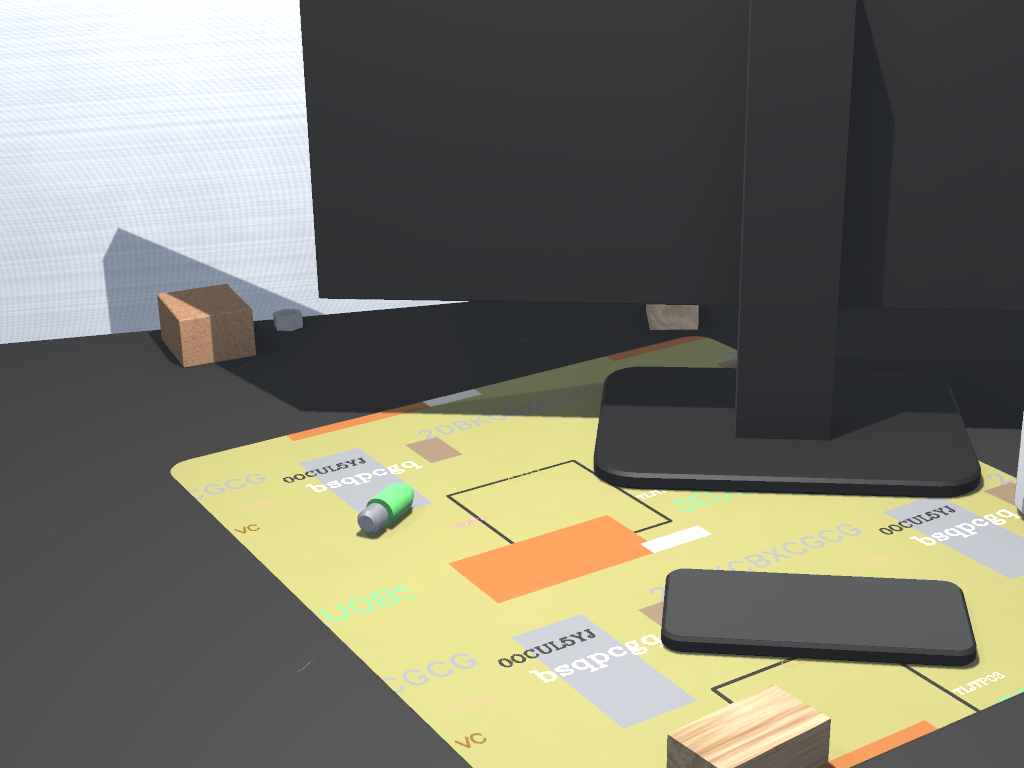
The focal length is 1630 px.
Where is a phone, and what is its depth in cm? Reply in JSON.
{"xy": [817, 617], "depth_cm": 77.2}
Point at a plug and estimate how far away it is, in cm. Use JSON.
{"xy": [386, 507], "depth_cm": 88.0}
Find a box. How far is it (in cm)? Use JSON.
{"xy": [206, 325], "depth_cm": 111.1}
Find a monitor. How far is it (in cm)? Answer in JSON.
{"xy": [690, 203], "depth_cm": 94.1}
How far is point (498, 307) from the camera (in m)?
1.22
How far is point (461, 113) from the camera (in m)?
0.94
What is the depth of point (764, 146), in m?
0.90
